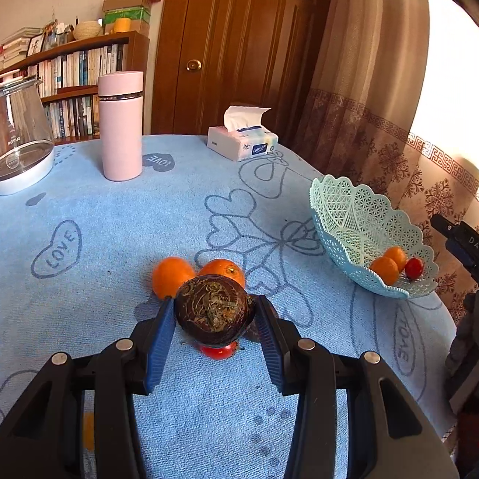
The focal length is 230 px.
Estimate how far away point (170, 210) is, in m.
0.27
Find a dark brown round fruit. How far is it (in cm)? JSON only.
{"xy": [212, 306], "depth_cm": 10.7}
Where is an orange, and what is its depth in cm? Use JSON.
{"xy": [173, 272], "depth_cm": 17.0}
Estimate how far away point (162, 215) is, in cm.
26.4
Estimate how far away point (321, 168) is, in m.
0.87
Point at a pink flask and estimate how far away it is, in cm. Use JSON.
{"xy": [120, 88], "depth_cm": 22.1}
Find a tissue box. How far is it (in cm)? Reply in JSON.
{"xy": [251, 142], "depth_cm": 40.2}
